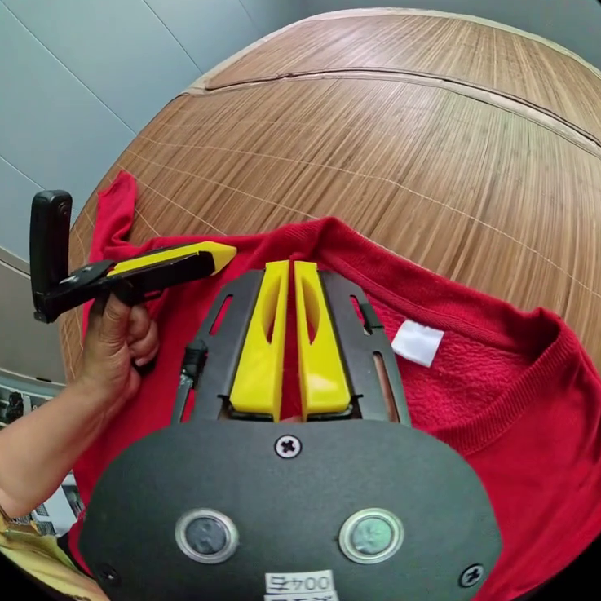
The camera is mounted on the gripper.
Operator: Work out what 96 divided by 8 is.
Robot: 96 divided by 8 is 12.
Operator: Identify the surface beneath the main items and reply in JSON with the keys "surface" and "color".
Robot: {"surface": "slatted mat that looks like bamboo", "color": "brown"}
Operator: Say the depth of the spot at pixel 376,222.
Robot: 6.3 in
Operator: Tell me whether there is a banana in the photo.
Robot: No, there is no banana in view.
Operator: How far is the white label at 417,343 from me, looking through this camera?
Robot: 4.9 in
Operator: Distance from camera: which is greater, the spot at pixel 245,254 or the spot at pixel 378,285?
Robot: the spot at pixel 245,254
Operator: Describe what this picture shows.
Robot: A black gripper with yellow fingers is held over a red sweatshirt lying on a wood-toned slatted mat, while a hand on the left grips another black-and-yellow device.
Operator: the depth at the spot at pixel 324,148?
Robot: 7.9 in
